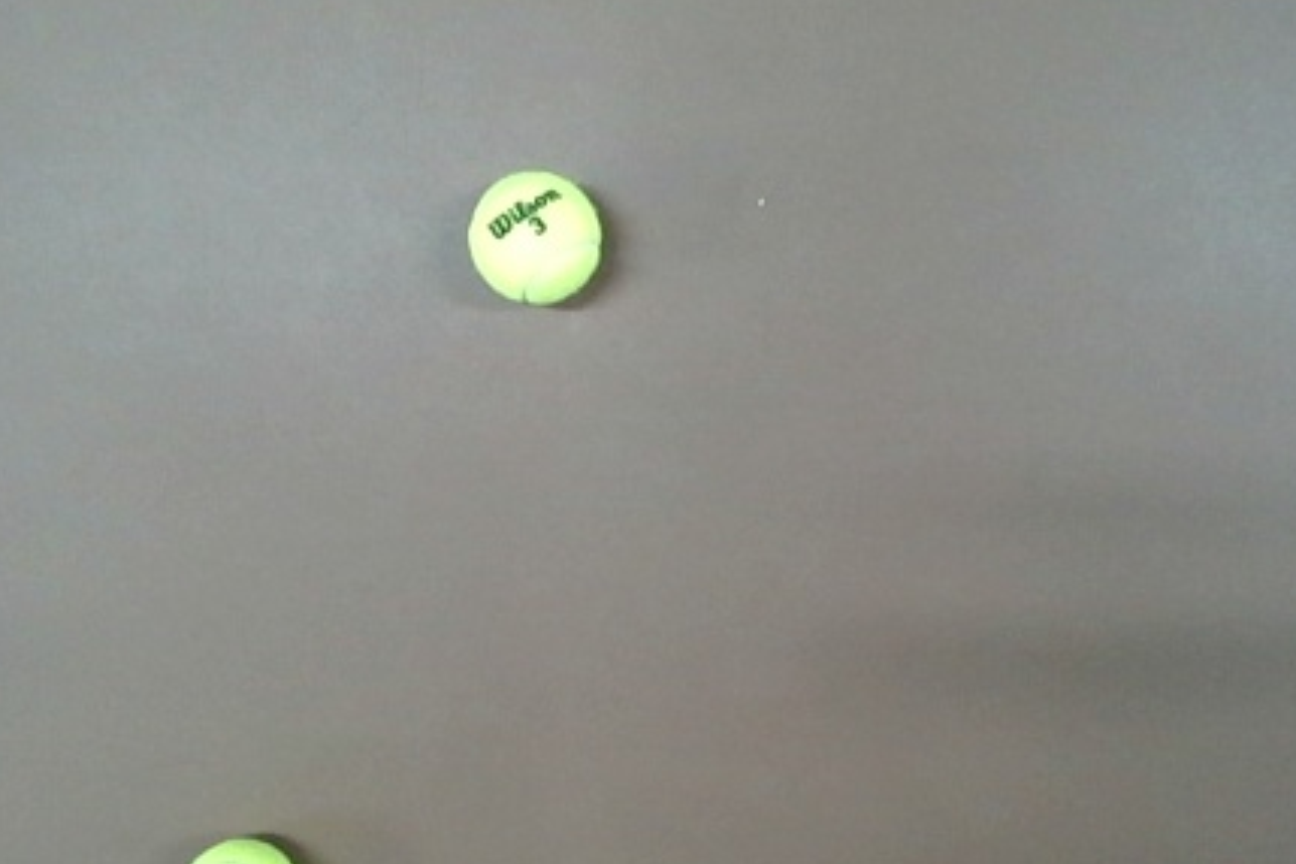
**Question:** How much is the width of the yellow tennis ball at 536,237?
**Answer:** roughly 2.7 in

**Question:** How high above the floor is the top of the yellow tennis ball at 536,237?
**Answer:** It reaches 2.4 in.

